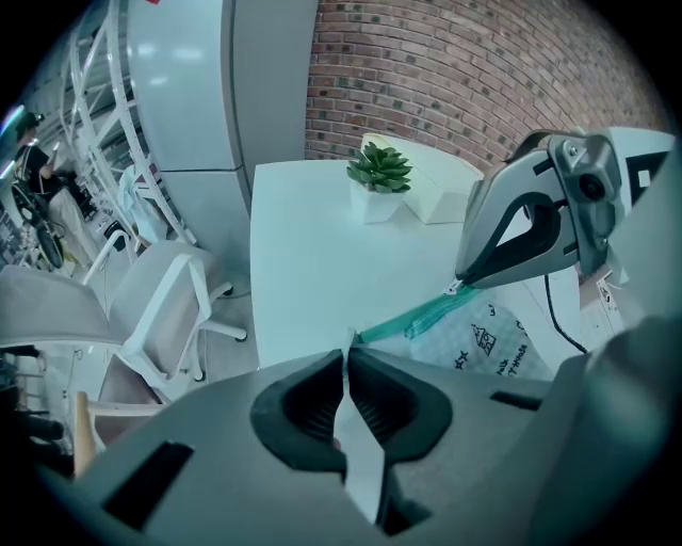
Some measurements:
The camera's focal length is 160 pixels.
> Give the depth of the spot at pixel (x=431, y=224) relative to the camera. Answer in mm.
It's 221 mm away.
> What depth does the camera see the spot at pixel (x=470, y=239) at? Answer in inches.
Roughly 4.0 in.
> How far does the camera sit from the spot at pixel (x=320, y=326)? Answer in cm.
About 11.9 cm.
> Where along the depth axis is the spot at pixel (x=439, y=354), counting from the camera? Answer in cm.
Depth: 10.3 cm.
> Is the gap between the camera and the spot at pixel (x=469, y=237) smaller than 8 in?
Yes
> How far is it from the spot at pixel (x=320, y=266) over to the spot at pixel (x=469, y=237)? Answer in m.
0.128 m
